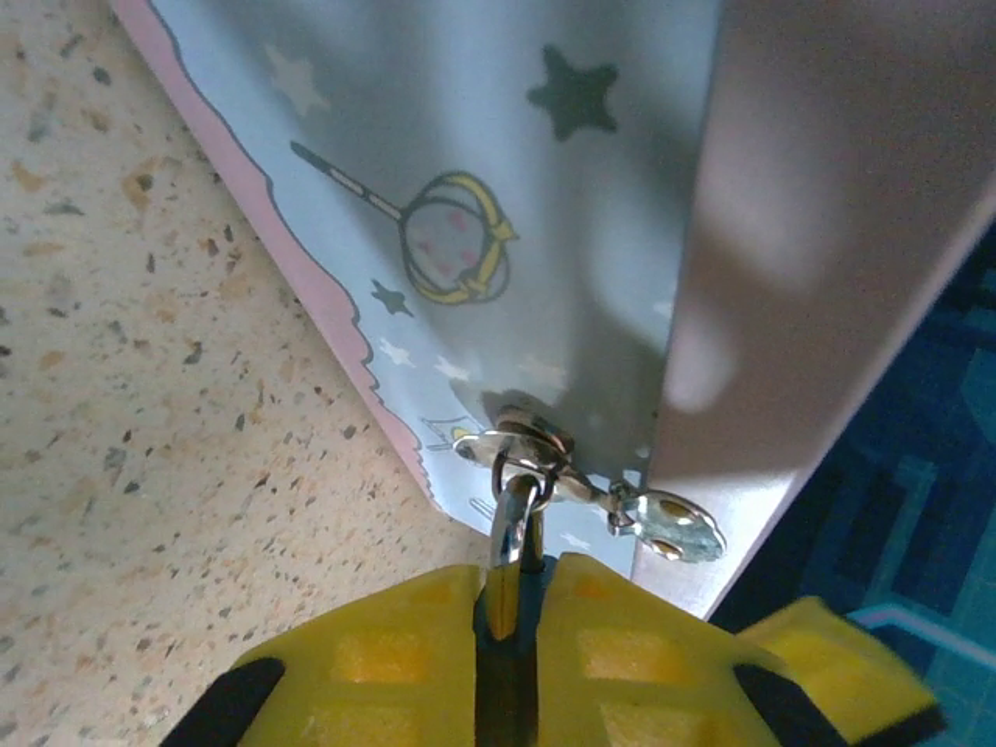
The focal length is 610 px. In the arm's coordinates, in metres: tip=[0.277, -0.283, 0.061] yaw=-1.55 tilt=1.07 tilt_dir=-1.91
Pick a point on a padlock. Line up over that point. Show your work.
Padlock: pixel (515, 520)
Where the gripper would land: (272, 461)
Offset right in the image ≈ 0.006 m
Offset up in the image ≈ 0.011 m, ignoring height (the point only appears below the landing spot because of the viewpoint)
Image right, in the arm's axes = (cos(yaw), sin(yaw)) = (cos(-1.55), sin(-1.55)) = (0.021, -1.000)
Image up, in the arm's axes = (-sin(yaw), cos(yaw)) = (1.000, 0.021)
Move = offset right * image right + offset up * image up = 0.006 * (0.021, -1.000) + 0.011 * (1.000, 0.021) = (0.011, -0.006) m
Goal = tip + move = (0.277, -0.283) + (0.011, -0.006) = (0.288, -0.289) m
Distance to move = sqrt(0.011^2 + (-0.006)^2) = 0.013 m
Lined up before moving (within 0.02 m)? 0.013 < 0.02, so yes
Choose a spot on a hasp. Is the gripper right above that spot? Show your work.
Hasp: pixel (512, 450)
Where the gripper would land: (272, 461)
Offset right in the image ≈ 0.020 m
Offset up in the image ≈ 0.008 m
Image right, in the arm's axes = (cos(yaw), sin(yaw)) = (cos(-1.55), sin(-1.55)) = (0.021, -1.000)
Image up, in the arm's axes = (-sin(yaw), cos(yaw)) = (1.000, 0.021)
Move = offset right * image right + offset up * image up = 0.020 * (0.021, -1.000) + 0.008 * (1.000, 0.021) = (0.008, -0.020) m
Goal = tip + move = (0.277, -0.283) + (0.008, -0.020) = (0.285, -0.303) m
Distance to move = sqrt(0.008^2 + (-0.020)^2) = 0.022 m
Lined up (within 0.02 m)? 0.022 >= 0.02, so no
